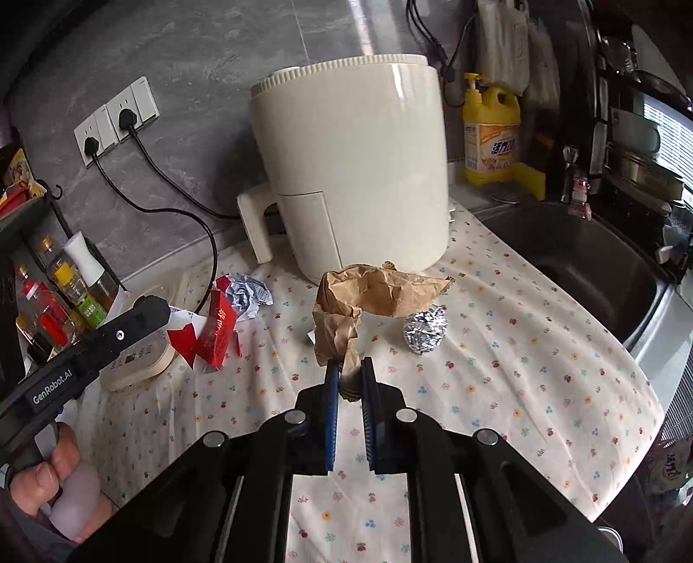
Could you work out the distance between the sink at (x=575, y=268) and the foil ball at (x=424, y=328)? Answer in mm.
472
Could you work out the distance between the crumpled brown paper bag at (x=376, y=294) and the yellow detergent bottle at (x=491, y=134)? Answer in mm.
471
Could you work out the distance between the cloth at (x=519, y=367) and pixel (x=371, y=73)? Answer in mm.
292
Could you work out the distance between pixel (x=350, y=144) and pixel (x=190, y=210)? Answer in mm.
352
